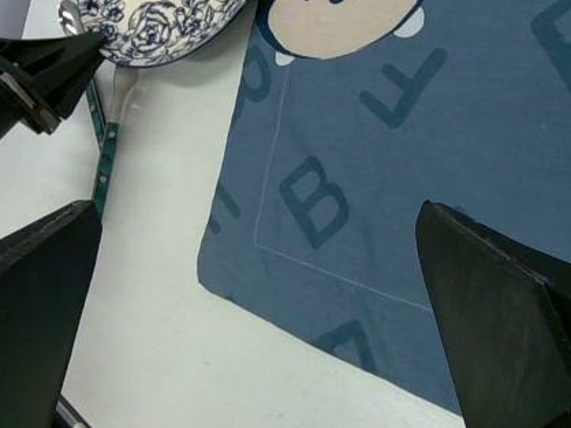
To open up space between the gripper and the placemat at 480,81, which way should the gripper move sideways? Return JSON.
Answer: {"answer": "left"}
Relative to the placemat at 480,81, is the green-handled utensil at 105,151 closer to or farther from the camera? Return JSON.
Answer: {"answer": "farther"}
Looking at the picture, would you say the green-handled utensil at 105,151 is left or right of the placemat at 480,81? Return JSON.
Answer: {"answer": "left"}
